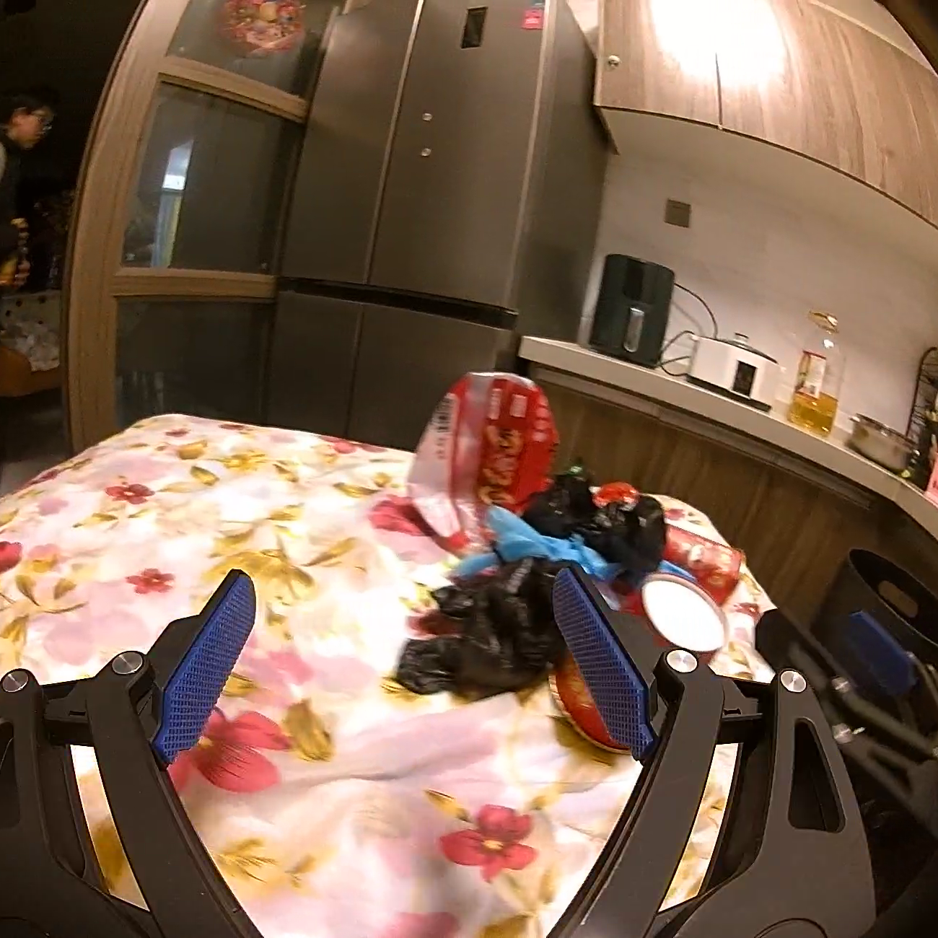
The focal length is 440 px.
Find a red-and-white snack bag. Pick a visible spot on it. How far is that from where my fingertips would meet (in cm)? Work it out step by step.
Where the fingertips would meet: pixel (404, 574), depth ~ 13.1 cm
Red-and-white snack bag: pixel (488, 441), depth ~ 34.9 cm
Forward = object depth - fingertip depth = 34.9 - 13.1 = 21.8 cm
Right of the fingertips ~ 6.7 cm
Down from the fingertips ~ -5.0 cm
Straight-line distance = sqrt(forward**2 + right**2 + down**2) = sqrt(21.8**2 + 6.7**2 + (-5.0)**2) = 23.3 cm
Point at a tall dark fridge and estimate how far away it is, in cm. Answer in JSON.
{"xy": [444, 219], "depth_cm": 84.2}
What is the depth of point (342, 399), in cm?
110.7
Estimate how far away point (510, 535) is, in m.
0.234
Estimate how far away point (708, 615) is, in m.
0.163
